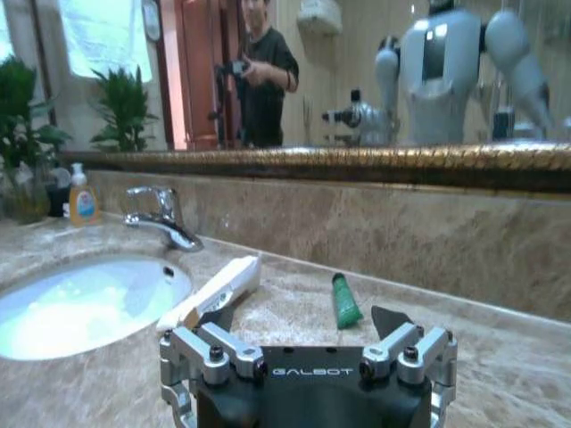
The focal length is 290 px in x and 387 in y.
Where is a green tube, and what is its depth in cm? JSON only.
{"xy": [344, 300], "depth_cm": 42.6}
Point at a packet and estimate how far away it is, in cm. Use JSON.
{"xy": [213, 290], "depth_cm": 42.6}
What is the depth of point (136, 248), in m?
0.78
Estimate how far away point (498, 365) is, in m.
0.34
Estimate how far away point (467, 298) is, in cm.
44.4
